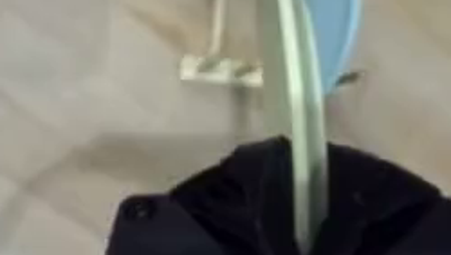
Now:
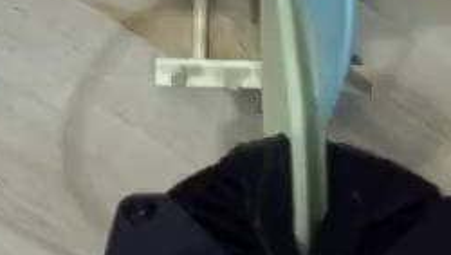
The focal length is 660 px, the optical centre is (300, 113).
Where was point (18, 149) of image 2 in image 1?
[61, 130]
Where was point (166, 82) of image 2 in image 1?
[190, 74]
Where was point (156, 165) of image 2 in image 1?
[177, 150]
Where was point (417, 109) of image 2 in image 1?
[383, 114]
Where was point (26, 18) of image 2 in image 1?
[77, 21]
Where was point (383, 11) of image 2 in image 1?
hidden
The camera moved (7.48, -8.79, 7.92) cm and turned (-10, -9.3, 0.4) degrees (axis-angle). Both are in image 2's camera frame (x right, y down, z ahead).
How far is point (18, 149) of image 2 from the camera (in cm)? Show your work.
In image 1: (61, 130)
Lens distortion: small
Without the rotation = (61, 130) rotated by (10, 9.3, -0.4) degrees = (175, 17)
Parallax in x = 175 - 18 = 157 px
Pixels from centre = 175 - 300 = -125 px
Depth = (focal length * move right - pixels from centre * move ahead) / parallax = (660 * 7.48 - (-125) * 7.92) / 157 = (4936.8 - (-990)) / 157 = 5926.8 / 157 = 37.8 cm
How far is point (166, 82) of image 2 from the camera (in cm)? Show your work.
In image 1: (190, 74)
Lens distortion: small
Without the rotation = (190, 74) rotated by (10, 9.3, -0.4) degrees = (296, -42)
Parallax in x = 296 - 166 = 130 px
Pixels from centre = 296 - 300 = -4 px
Depth = (focal length * move right - pixels from centre * move ahead) / parallax = (660 * 7.48 - (-4) * 7.92) / 130 = (4936.8 - (-31.68)) / 130 = 4968.48 / 130 = 38.2 cm
